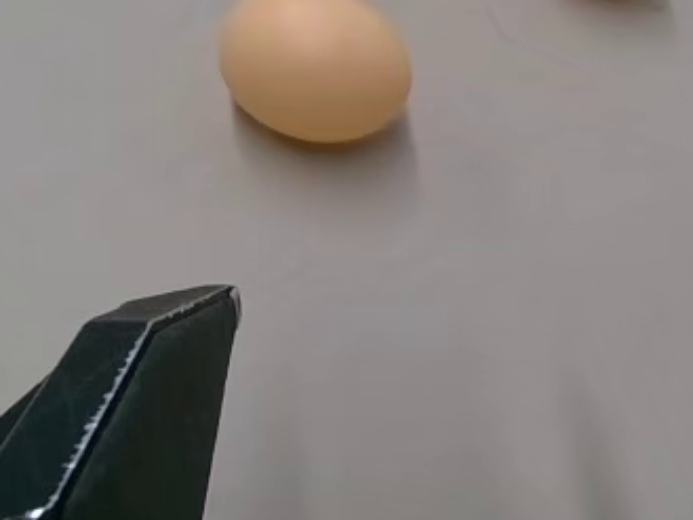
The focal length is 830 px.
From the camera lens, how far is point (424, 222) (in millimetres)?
229

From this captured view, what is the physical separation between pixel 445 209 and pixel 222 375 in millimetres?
141

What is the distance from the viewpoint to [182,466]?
8.3cm

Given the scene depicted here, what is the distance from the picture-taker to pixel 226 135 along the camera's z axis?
0.770 ft

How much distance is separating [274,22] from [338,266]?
0.063 meters

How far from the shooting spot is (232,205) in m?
0.224

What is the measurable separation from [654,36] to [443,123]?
95 millimetres

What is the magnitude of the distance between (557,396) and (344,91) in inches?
3.67

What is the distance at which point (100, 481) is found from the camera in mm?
64

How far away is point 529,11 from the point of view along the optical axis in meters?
0.275

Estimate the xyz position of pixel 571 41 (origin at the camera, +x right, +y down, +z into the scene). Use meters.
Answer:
(0.076, -0.074, 0.274)

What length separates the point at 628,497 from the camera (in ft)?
0.640

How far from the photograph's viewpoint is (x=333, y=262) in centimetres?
21.9

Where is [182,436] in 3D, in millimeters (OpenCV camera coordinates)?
(-16, 17, 83)

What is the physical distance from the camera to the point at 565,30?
10.85 inches

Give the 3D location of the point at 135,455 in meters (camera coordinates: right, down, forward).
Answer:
(-0.017, 0.016, 0.070)

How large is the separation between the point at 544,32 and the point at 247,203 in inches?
4.73
